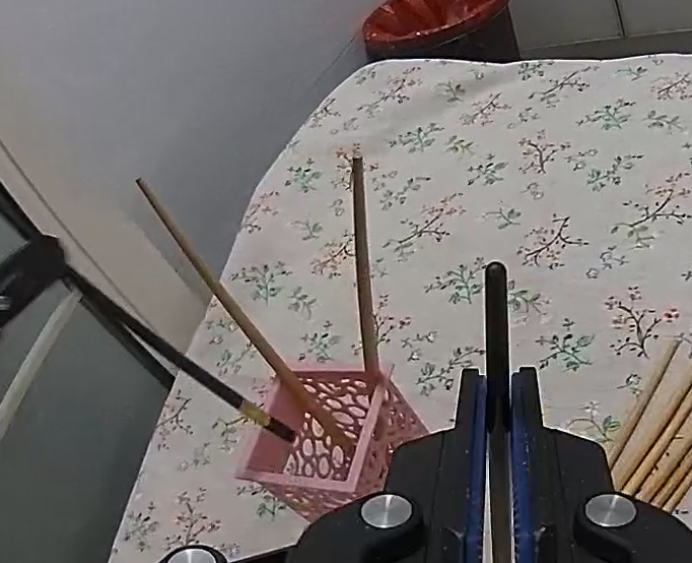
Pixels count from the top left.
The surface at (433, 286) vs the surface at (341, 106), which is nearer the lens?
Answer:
The surface at (433, 286)
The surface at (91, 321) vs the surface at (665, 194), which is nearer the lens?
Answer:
The surface at (665, 194)
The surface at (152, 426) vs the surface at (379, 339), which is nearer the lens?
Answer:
The surface at (379, 339)
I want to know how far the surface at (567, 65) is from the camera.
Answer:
62.0 centimetres
